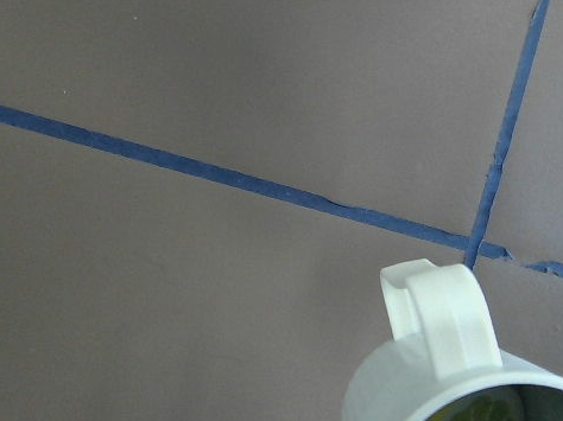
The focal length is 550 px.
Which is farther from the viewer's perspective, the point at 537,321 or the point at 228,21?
the point at 537,321

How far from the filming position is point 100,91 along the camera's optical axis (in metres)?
0.35

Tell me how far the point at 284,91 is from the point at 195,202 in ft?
0.30

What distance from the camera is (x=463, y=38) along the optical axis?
364mm

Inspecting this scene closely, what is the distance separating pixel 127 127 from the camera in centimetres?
34.9

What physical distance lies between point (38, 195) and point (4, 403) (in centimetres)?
13.2

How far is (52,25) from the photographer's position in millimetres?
340

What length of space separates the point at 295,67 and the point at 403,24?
0.255 feet

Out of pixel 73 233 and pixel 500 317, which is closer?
pixel 73 233

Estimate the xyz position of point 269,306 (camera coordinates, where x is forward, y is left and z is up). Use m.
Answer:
(0.365, 0.008, -0.063)

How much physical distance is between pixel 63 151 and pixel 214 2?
0.13 m

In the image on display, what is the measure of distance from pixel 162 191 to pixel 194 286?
0.210 ft

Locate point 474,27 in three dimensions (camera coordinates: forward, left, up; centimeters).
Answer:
(36.4, -13.0, 12.3)

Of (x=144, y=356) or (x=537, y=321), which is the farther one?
(x=537, y=321)

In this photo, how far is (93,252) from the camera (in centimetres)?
35.2

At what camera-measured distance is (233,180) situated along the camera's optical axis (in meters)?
0.36

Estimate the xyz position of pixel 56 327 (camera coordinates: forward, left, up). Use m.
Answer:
(0.354, 0.139, -0.073)

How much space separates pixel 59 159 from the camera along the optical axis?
347 mm

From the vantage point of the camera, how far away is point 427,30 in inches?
14.23

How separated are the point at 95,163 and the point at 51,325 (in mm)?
105

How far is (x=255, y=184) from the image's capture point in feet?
1.18
